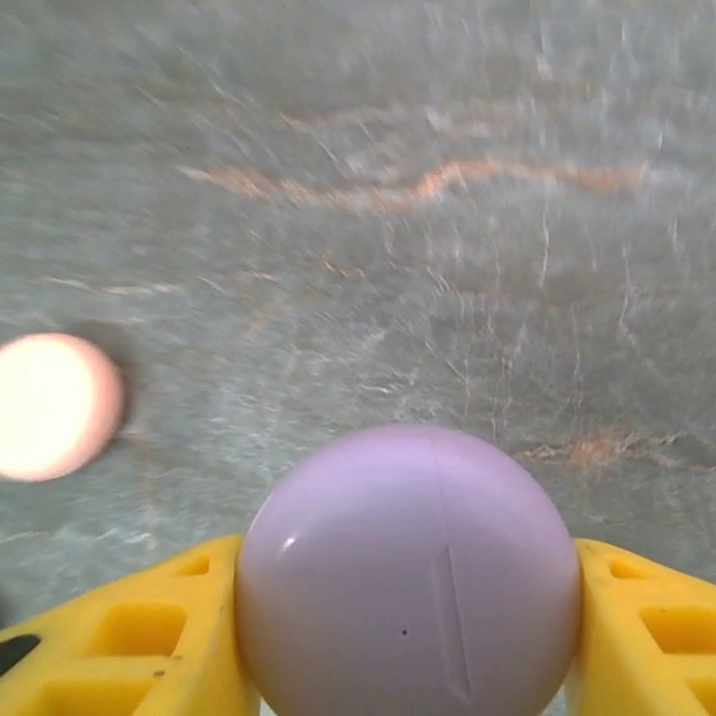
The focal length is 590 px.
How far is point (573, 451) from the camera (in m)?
0.188
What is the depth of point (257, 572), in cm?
7.7
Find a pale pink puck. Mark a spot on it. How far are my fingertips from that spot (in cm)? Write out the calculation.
Where the fingertips would meet: at (418, 572), depth ≈ 9.3 cm
Pale pink puck: at (41, 403), depth ≈ 18.5 cm
Ahead = object depth − fingertip depth = 18.5 − 9.3 = 9.2 cm
Right of the fingertips ≈ -12.1 cm
Down from the fingertips ≈ -1.9 cm
Total distance = √(ahead² + right² + down²) = √(9.2² + (-12.1)² + (-1.9)²) = 15.3 cm
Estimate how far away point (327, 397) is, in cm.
19.9
